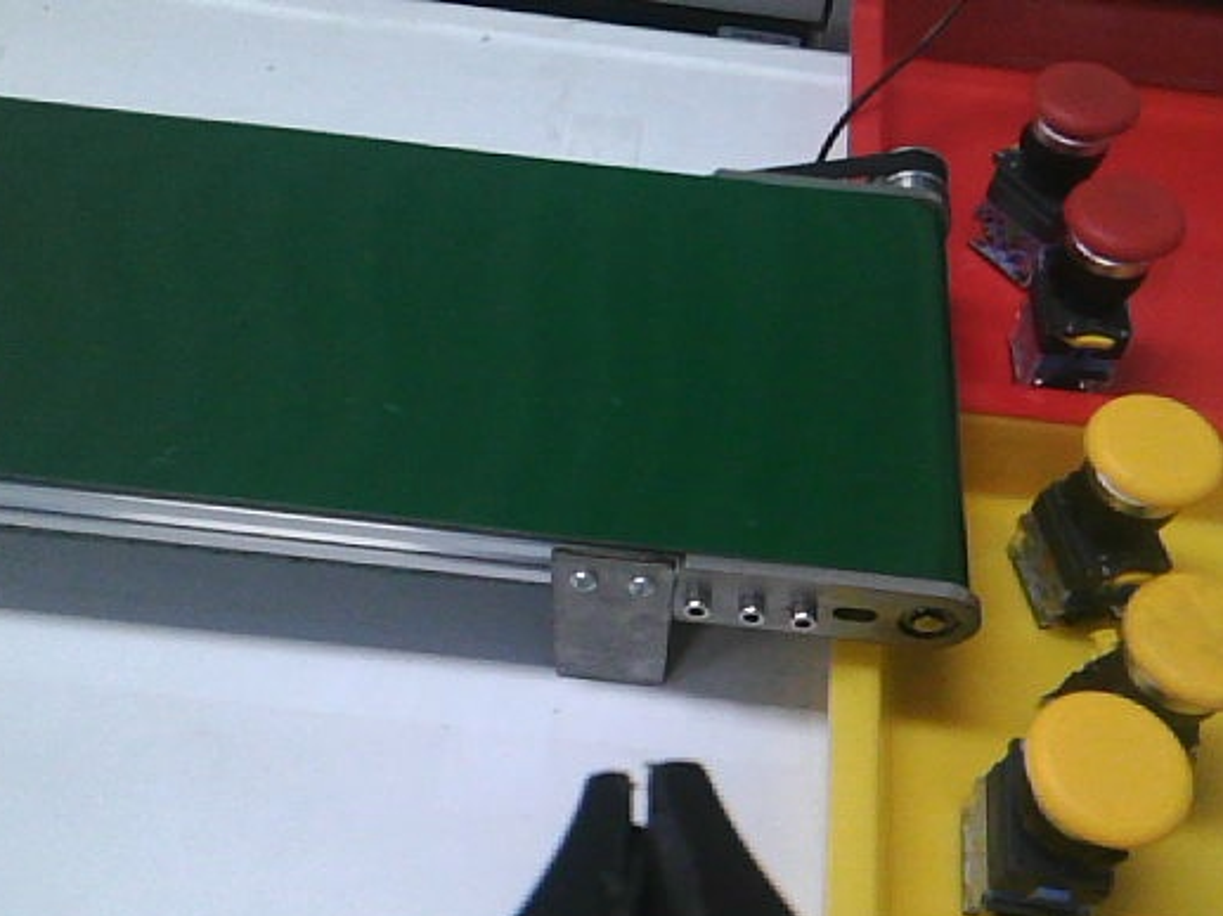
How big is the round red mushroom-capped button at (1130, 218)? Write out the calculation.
Real size: about 3.7 cm
Edges: (1065, 218), (1183, 218)
Apparent size = 1183 - 1065 = 118 px
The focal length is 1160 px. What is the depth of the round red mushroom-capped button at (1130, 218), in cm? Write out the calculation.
Distance = focal length * real size / apparent size = 1160 * 3.7 / 118 = 36.4 cm
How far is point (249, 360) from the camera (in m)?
0.33
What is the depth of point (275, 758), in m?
0.34
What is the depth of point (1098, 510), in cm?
34.2
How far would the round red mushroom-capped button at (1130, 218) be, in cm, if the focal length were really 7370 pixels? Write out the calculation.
Distance = focal length * real size / apparent size = 7370 * 3.7 / 118 = 231.1 cm
